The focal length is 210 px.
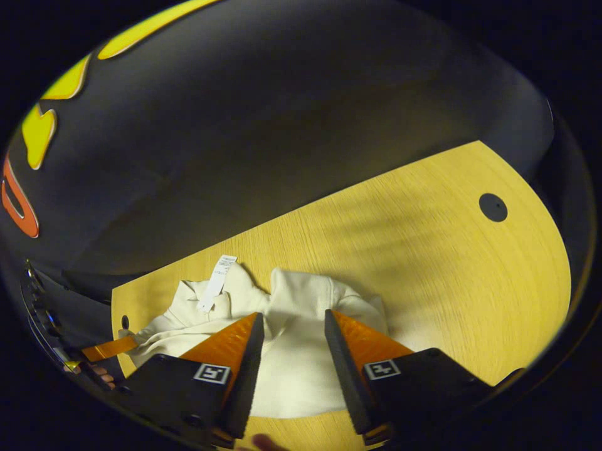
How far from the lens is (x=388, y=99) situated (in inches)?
7.16

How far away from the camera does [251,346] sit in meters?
0.10

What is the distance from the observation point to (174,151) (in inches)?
7.06

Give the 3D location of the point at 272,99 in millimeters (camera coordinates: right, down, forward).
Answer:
(-27, -145, 163)

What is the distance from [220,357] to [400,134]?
0.33 m

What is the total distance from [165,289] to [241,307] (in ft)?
0.68

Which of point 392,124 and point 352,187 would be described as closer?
point 392,124

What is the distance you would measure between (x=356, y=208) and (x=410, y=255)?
107 millimetres

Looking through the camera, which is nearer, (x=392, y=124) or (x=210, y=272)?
(x=392, y=124)

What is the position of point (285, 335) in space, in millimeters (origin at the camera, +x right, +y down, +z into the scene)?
(-16, 137, 190)

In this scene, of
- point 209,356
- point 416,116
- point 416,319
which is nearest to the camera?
point 209,356

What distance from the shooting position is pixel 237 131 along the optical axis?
186mm

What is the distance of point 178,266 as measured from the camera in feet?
1.11

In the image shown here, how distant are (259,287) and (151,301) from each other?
0.28 metres

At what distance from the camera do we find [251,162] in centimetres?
22.8

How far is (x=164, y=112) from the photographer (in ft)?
0.44

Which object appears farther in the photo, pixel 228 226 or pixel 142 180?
pixel 228 226

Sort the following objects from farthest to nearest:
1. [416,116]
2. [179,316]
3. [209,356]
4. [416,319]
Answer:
[179,316], [416,116], [416,319], [209,356]

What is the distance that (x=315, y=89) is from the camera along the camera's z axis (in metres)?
0.16

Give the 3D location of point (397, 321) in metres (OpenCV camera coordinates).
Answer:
(0.106, 0.115, 0.176)

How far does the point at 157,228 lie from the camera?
276 mm

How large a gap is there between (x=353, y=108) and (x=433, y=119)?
14.6 centimetres

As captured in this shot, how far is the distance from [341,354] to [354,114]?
25.8cm
